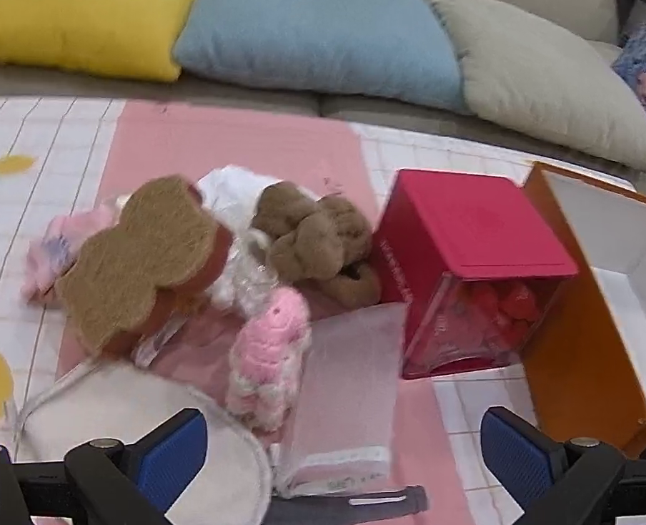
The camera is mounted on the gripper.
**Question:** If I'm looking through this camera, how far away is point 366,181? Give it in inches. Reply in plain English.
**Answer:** About 23.3 inches.

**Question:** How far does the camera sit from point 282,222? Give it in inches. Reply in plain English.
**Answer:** 15.2 inches, roughly.

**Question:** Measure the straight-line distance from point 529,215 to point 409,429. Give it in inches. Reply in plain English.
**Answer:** The distance is about 7.6 inches.

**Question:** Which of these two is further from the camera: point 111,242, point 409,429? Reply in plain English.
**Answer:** That's point 409,429.

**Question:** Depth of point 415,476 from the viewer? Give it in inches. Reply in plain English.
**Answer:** 13.8 inches.

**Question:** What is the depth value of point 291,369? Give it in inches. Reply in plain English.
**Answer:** Roughly 13.0 inches.

